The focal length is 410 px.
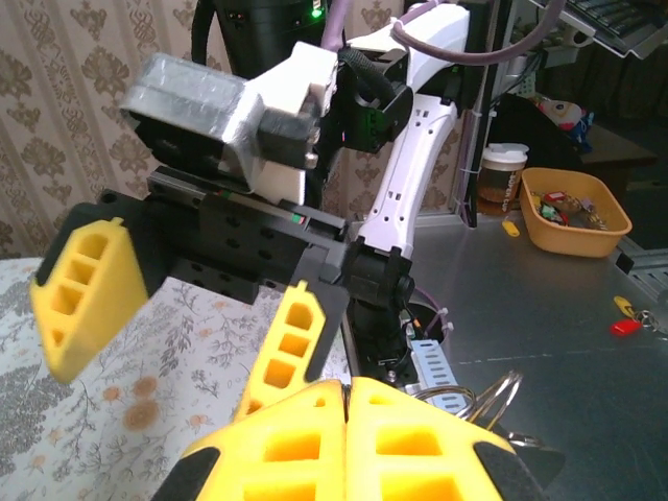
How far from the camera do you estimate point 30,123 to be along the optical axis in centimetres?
65.1

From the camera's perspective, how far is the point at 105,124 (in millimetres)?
668

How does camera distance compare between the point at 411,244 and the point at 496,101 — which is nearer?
the point at 411,244

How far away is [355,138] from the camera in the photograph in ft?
0.92

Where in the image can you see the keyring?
(491, 397)

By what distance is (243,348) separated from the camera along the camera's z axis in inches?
22.12

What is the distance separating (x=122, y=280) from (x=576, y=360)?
0.58 meters

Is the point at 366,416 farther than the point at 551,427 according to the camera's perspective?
No

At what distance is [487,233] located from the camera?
799 mm

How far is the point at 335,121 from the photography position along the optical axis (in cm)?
27.1

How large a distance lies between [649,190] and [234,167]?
1233 mm

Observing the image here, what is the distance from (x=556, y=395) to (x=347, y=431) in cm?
53.9

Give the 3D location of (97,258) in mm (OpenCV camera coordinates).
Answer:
(-101, 3, 170)

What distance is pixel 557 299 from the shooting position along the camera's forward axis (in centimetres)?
64.8

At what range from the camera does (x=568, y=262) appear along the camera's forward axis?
725 mm

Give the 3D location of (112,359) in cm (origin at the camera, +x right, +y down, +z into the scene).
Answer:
(-30.3, 14.6, 54.2)

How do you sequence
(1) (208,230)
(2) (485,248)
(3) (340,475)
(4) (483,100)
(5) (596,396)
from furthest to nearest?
(2) (485,248), (4) (483,100), (5) (596,396), (1) (208,230), (3) (340,475)

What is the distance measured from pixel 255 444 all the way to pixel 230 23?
18.7 cm
